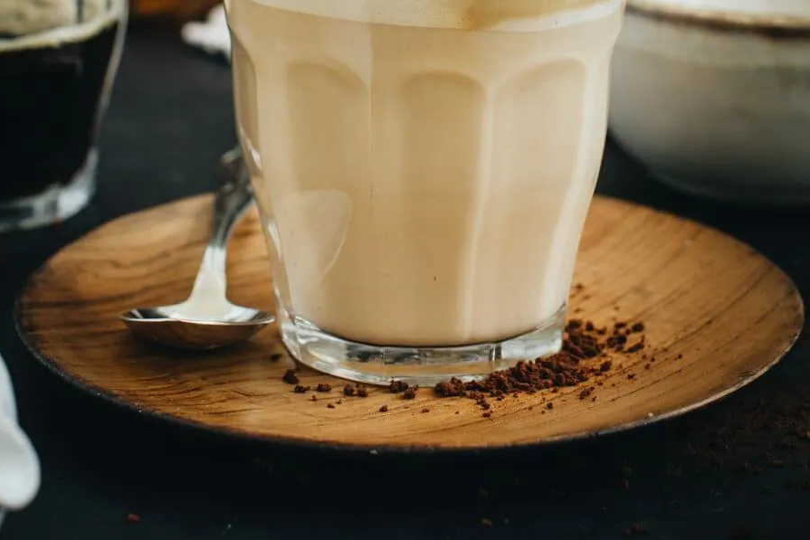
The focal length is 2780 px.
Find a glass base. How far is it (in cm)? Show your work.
Position in the image: (413, 356)
Edge pixels: (290, 354), (559, 348)
Size in the image = √((559 - 290)² + (354 - 348)²) = 269 px
Actual size ≈ 5.3 cm
Depth = focal length × actual size / size in the image = 2780 × 5.3 / 269 = 54.8 cm
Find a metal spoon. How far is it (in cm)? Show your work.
Position in the image: (209, 283)
Edge pixels: (185, 348), (239, 147)
Size in the image = √((239 - 185)² + (348 - 147)²) = 208 px
Actual size ≈ 4.2 cm
Depth = focal length × actual size / size in the image = 2780 × 4.2 / 208 = 56.1 cm
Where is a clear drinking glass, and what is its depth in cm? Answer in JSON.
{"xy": [424, 135], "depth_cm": 53.7}
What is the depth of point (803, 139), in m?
0.66
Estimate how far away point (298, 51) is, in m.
0.54
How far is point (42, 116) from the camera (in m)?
0.66
